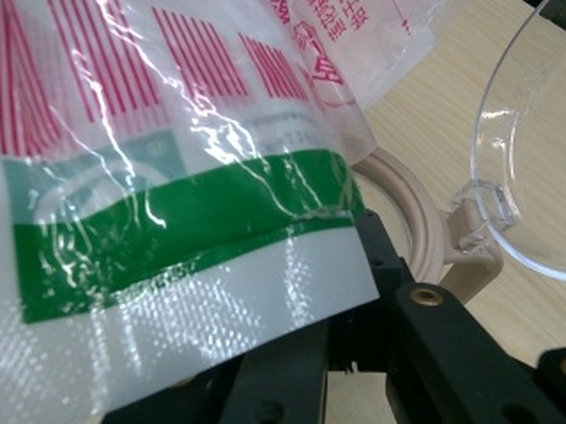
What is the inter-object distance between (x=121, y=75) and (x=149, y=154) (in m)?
0.014

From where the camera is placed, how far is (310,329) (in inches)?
2.67

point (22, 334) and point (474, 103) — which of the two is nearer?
point (22, 334)

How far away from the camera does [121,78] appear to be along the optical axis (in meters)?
0.064

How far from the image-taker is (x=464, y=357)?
0.057 metres

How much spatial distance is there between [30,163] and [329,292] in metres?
0.052

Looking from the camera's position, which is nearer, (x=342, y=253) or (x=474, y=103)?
(x=342, y=253)

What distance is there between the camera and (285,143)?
73 mm

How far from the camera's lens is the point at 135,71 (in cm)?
6.5

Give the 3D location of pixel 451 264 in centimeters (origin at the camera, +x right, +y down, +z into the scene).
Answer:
(6.2, 1.9, 13.7)

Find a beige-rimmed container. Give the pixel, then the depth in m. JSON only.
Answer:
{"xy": [427, 239], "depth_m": 0.122}

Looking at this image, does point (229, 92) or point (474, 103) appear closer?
point (229, 92)

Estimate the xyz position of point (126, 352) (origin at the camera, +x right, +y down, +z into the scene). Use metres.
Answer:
(-0.023, 0.021, 0.058)

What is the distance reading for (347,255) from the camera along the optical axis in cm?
7.4

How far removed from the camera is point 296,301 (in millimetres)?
67

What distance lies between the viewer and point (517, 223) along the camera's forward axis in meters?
0.108

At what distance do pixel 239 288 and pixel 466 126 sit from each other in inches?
11.32

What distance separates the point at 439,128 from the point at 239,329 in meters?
0.275
